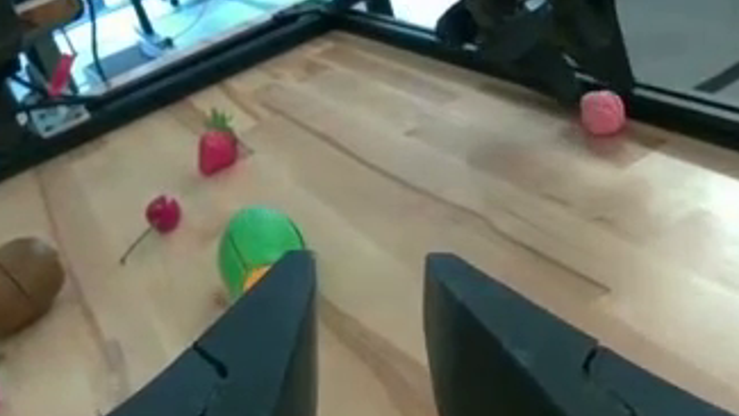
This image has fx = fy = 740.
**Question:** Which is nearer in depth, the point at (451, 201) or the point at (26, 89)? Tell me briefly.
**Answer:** The closer one is the point at (451, 201).

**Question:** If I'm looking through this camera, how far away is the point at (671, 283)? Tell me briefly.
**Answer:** The point at (671, 283) sits about 14.0 inches away.

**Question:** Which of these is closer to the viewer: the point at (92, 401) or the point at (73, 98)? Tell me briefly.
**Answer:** the point at (92, 401)

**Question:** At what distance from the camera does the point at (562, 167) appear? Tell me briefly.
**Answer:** It's 18.2 inches away.

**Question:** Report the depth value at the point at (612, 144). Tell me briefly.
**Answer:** Roughly 18.4 inches.

